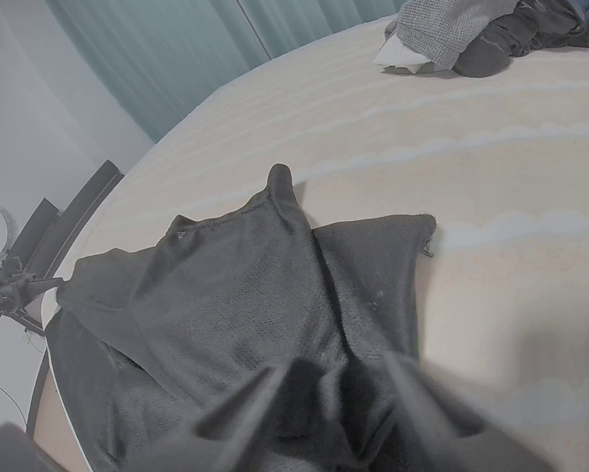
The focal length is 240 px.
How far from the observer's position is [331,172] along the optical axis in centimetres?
17.7

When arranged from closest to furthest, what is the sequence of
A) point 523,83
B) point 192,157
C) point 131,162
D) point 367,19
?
point 523,83 → point 192,157 → point 367,19 → point 131,162

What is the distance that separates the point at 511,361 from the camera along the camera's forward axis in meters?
0.057

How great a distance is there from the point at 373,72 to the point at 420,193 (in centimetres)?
25.5

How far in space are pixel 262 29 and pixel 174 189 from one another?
1.461 m

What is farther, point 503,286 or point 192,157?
point 192,157

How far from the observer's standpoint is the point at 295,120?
28.1 cm

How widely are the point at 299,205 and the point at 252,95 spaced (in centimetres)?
49.5

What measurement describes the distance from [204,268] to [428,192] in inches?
7.73

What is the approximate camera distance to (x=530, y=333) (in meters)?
0.058

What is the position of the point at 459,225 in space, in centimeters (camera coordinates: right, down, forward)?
(8.1, -0.5, 9.9)

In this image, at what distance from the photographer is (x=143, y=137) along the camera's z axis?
214.7 cm

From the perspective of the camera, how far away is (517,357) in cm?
5.6

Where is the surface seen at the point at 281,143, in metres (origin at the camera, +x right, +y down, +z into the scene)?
(-0.016, -0.101, 0.254)

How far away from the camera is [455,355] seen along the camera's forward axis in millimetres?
70

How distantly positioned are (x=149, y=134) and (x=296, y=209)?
9.144ft

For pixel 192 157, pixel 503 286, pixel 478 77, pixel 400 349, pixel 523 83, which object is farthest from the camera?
pixel 192 157

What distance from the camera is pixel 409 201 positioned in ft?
0.406

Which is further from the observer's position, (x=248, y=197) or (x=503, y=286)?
(x=248, y=197)

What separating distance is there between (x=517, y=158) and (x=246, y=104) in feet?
1.698

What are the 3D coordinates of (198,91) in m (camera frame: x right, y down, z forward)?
(-0.815, -1.159, 1.717)

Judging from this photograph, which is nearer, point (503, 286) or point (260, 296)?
point (503, 286)

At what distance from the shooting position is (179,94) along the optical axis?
1.786m
